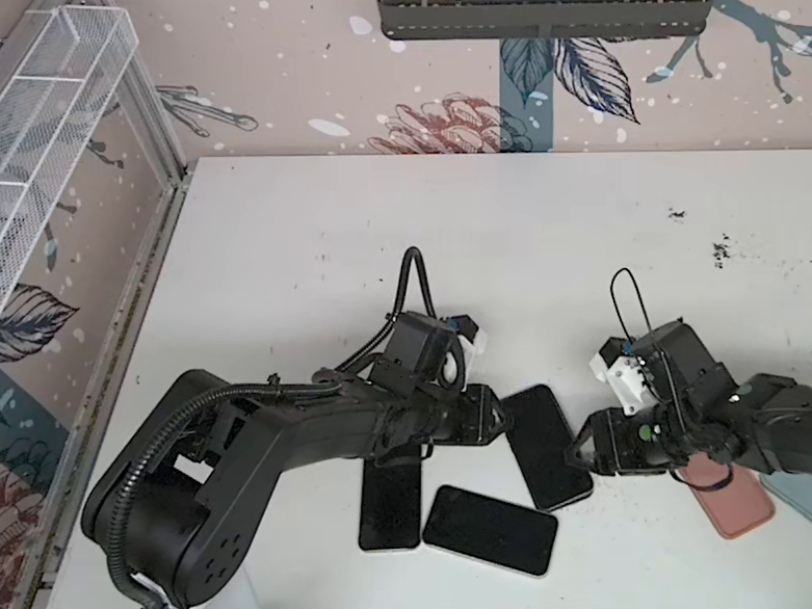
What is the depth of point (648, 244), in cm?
112.8
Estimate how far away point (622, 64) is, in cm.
115.0
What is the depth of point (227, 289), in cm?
108.4
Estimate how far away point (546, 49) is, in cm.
112.6
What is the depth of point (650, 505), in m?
0.885
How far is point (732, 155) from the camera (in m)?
1.242
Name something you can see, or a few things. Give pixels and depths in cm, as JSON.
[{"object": "black phone lying horizontal", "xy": [513, 537], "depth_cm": 84.8}, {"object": "black phone upright", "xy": [391, 492], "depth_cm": 88.0}]
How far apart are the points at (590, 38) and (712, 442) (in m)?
0.651
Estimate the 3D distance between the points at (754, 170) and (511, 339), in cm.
52.1
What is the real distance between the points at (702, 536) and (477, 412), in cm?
29.6
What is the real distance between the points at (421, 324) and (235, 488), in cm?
31.3
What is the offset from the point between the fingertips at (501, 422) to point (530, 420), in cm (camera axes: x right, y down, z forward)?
3.6, -0.2, 0.4
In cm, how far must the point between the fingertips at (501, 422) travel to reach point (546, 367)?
9.8
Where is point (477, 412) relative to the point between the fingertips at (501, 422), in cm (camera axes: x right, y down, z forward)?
-2.7, -3.7, -10.0
